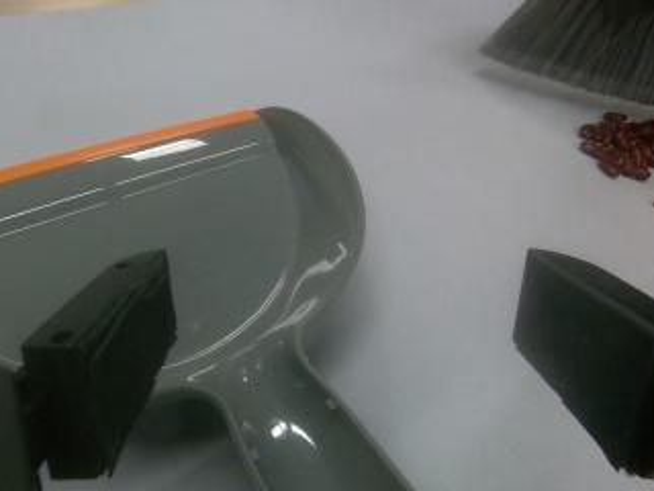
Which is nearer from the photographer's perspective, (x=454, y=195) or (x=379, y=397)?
(x=379, y=397)

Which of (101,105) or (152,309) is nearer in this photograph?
(152,309)

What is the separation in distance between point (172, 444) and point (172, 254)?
0.074m

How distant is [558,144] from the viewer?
0.918 feet

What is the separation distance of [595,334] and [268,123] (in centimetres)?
19.1

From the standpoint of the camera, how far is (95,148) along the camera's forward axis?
202 millimetres

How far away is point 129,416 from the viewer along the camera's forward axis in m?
0.072

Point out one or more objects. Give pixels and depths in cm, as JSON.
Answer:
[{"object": "grey bristles", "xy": [605, 50], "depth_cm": 29.1}]

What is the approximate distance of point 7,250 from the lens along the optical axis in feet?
0.522

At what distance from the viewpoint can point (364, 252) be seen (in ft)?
0.637

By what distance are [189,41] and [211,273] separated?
0.200 meters

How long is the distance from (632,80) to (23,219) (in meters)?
0.355

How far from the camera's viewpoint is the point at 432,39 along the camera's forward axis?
35.8 centimetres

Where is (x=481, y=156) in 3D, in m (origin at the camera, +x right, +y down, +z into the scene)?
(0.088, -0.051, 0.258)

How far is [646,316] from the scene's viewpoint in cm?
7.0

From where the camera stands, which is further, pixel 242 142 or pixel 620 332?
pixel 242 142

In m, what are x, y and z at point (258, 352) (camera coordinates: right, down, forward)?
(-0.023, 0.036, 0.148)

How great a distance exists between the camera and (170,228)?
0.183 meters
